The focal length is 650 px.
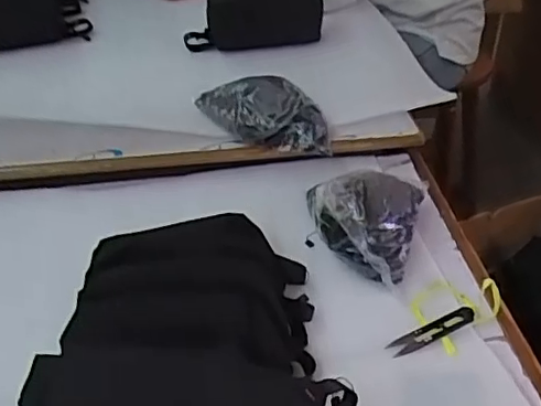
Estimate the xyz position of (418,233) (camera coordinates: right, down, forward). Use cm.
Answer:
(16.9, 3.5, 73.5)

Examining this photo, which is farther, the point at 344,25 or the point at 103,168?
the point at 344,25

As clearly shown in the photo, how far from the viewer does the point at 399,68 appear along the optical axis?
123.7cm

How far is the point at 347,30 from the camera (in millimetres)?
1142

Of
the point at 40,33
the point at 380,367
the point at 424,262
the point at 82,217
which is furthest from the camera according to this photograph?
the point at 40,33

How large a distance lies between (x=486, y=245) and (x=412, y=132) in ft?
1.039

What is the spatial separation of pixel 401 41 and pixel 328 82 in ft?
0.582

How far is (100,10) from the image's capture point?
1.197m

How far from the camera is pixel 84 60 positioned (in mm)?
1111

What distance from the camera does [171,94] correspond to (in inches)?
43.92

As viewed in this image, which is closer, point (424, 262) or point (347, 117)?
point (424, 262)

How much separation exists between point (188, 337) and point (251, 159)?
1.205 ft

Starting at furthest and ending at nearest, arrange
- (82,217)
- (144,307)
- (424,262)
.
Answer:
(82,217) → (424,262) → (144,307)

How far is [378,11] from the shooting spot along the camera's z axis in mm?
1190

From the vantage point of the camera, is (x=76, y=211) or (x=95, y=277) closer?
(x=95, y=277)

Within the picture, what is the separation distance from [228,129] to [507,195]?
5.250 ft

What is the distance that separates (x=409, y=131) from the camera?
2.904ft

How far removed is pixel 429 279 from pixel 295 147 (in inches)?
10.12

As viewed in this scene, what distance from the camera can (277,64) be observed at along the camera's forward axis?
43.27 inches

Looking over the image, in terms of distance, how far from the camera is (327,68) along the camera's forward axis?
1141mm

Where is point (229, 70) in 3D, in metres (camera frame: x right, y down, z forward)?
(-0.067, -0.219, 1.078)

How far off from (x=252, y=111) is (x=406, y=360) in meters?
0.354

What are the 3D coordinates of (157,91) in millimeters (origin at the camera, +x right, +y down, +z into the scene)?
(-192, -190, 1113)
